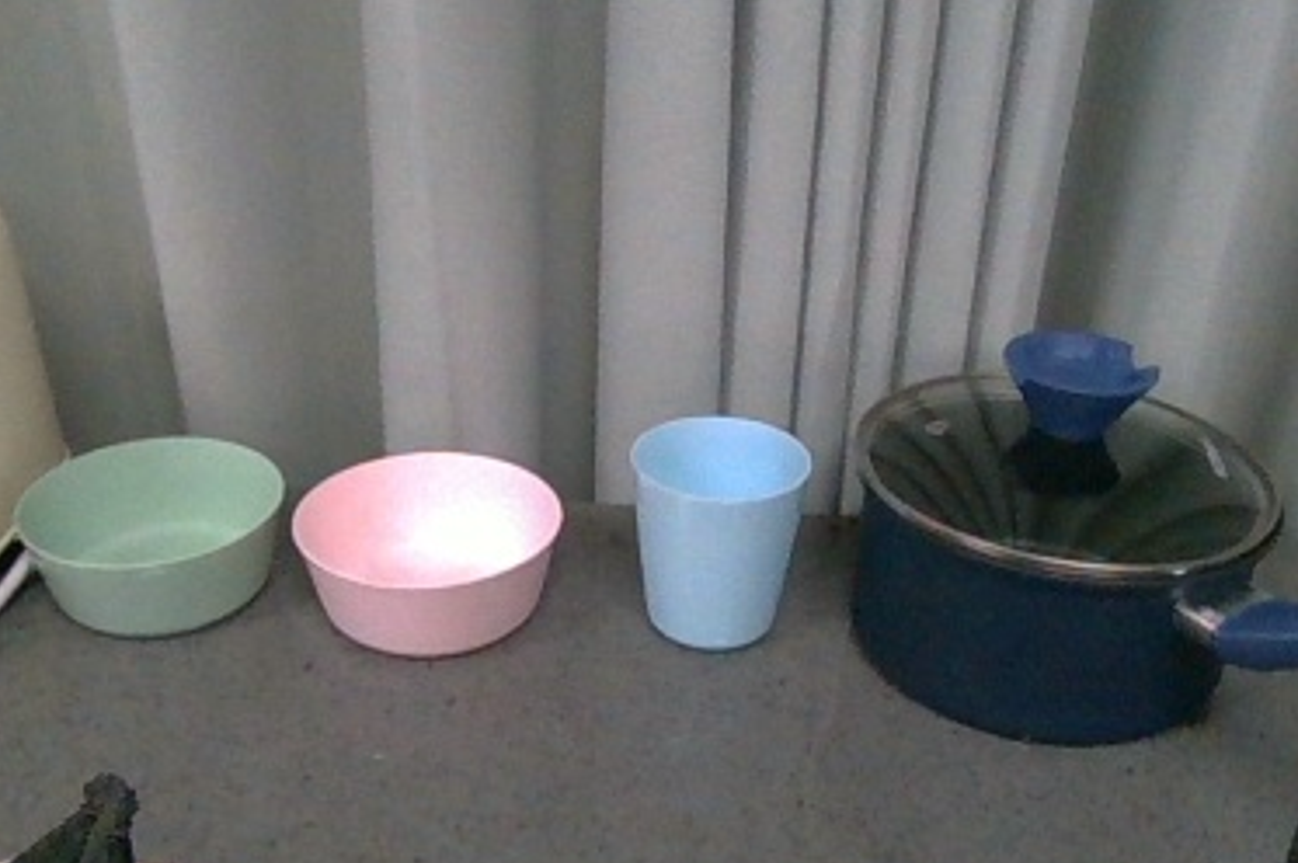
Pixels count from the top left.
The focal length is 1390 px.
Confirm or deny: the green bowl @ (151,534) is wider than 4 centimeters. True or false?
true
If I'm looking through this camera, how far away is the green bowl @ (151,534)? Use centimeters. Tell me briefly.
The green bowl @ (151,534) sits 65.8 centimeters from the camera.
